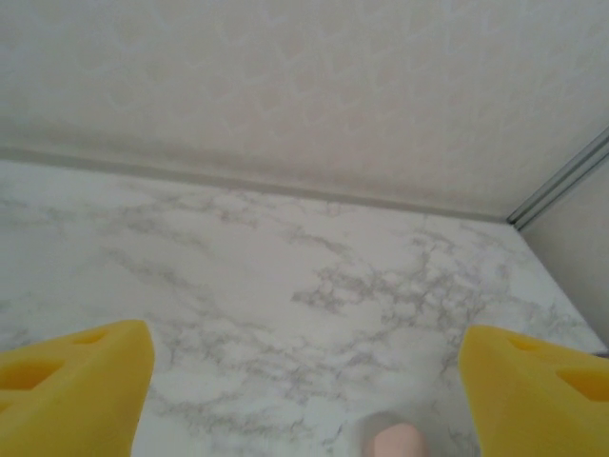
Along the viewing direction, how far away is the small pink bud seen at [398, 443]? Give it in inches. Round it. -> Close to 13 in.
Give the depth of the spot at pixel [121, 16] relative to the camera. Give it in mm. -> Somewhere near 342 mm.
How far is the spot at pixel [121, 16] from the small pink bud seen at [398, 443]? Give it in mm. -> The distance is about 464 mm.
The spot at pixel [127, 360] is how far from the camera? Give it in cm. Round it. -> Roughly 8 cm.
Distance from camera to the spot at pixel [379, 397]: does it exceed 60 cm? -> no
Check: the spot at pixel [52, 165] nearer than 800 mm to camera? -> yes
